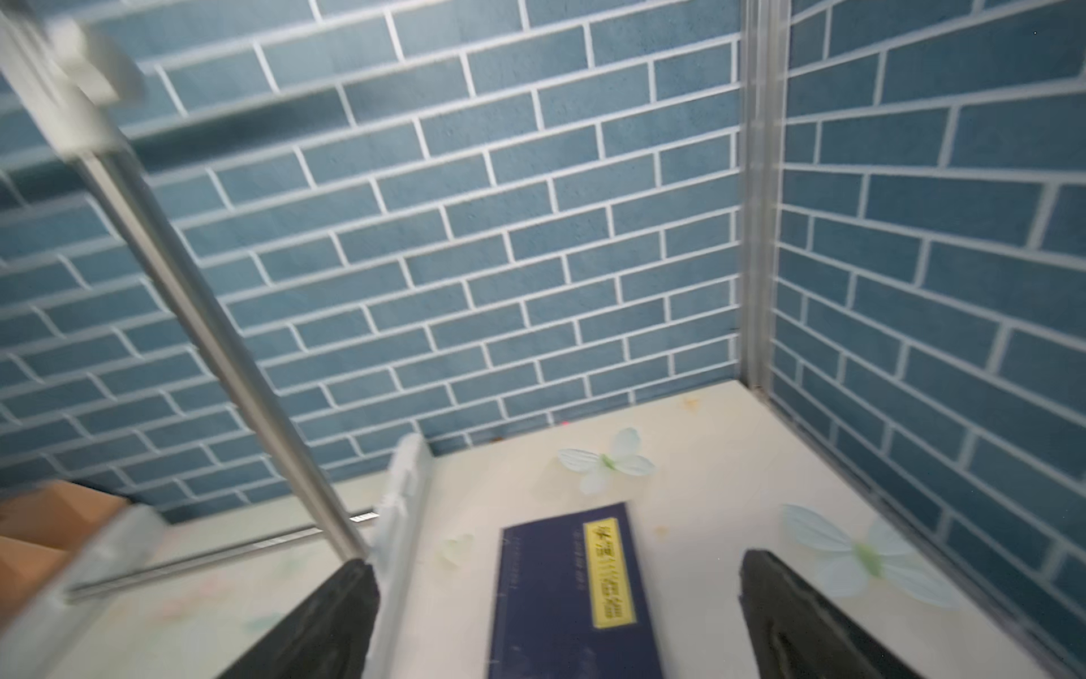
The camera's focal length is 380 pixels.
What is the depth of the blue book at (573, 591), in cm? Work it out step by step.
Real span ≈ 13.0 cm
Opposite edges: (497, 591), (643, 591)
Span in the image = 643 − 497 = 146 px
Distance from the camera = focal length × real span / span in the image = 380 × 13.0 / 146 = 33.8 cm
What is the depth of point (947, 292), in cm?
30.7
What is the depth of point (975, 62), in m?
0.261
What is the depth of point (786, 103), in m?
0.412
